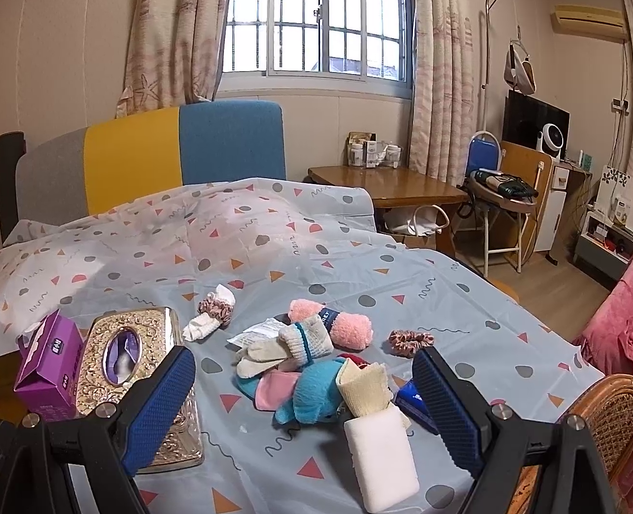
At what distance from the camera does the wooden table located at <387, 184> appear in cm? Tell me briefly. In camera coordinates, the wooden table located at <387, 184> has a depth of 115.3 centimetres.
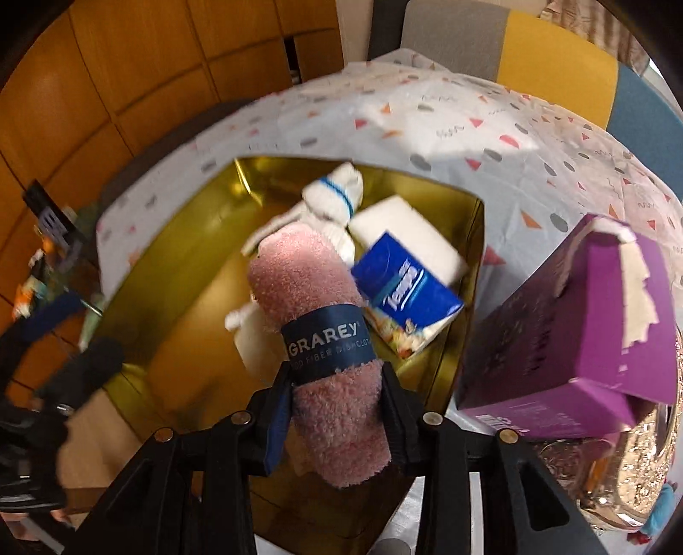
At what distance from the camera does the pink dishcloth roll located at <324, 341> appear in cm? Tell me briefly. In camera coordinates, the pink dishcloth roll located at <324, 341> has a depth of 10.6 centimetres.
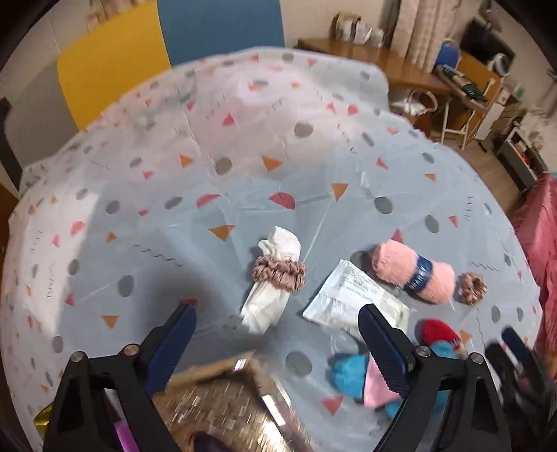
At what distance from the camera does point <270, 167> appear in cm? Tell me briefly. In camera coordinates, point <270, 167> has a depth of 32.0 centimetres.
